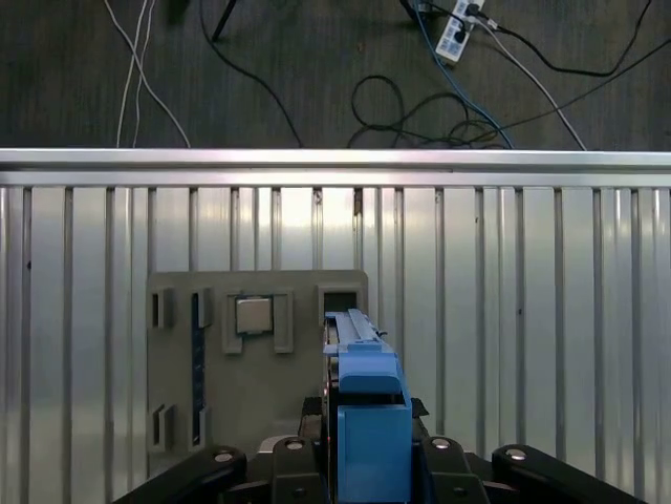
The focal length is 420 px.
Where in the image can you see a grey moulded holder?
[189, 420]

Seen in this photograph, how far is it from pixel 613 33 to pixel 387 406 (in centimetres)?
163.8

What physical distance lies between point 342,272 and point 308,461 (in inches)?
11.73

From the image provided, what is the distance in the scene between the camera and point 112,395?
1.310ft

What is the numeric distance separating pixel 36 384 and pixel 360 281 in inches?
12.82

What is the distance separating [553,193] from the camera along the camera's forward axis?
41.3 centimetres

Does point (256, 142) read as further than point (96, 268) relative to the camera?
Yes

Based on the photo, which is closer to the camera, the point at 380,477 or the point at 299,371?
the point at 380,477

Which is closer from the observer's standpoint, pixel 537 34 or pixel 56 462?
pixel 56 462

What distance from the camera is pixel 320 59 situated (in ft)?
4.115

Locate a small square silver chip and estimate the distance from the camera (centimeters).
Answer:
(253, 312), 38.3 centimeters

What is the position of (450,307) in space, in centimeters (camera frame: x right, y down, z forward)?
(11.5, 4.9, 40.8)

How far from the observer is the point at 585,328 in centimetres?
41.1

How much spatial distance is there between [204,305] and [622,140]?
4.685 ft

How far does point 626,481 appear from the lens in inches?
16.08

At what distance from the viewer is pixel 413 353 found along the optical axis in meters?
0.406

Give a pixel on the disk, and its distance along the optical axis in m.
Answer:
[361,369], 0.125 m

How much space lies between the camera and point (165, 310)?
37.1 cm

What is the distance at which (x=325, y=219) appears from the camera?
0.406 metres

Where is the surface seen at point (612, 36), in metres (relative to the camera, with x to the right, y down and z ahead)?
(0.880, -0.693, 1.294)
